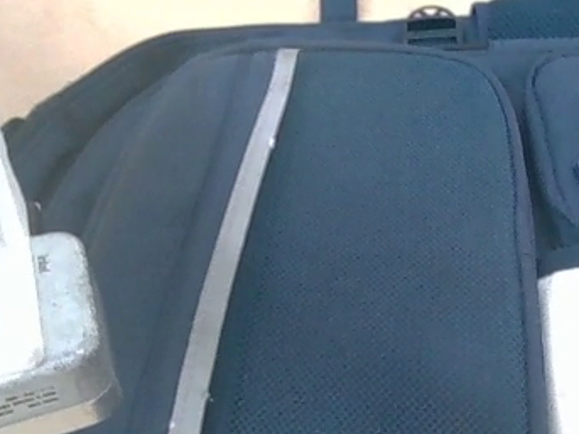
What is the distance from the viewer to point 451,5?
44.2 cm

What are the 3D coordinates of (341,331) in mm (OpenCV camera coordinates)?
(18, 38, 220)

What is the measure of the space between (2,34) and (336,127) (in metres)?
0.284

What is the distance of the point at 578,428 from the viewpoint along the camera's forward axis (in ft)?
0.621

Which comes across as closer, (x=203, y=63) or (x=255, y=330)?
(x=255, y=330)

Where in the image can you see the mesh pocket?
[363,311]

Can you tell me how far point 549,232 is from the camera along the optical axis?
0.781ft

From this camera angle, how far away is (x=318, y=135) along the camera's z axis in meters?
0.273

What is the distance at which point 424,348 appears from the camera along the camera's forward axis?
0.697 feet

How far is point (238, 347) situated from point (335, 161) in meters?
0.085

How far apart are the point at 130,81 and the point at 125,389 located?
0.532 feet

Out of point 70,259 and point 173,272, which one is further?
point 173,272

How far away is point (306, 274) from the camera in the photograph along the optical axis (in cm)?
23.5

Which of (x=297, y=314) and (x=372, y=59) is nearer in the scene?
(x=297, y=314)

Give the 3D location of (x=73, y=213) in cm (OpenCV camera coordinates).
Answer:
(-8.8, -0.1, 28.9)

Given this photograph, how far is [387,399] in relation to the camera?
204 millimetres

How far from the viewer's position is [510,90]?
29.9 centimetres

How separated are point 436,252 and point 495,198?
3.3cm
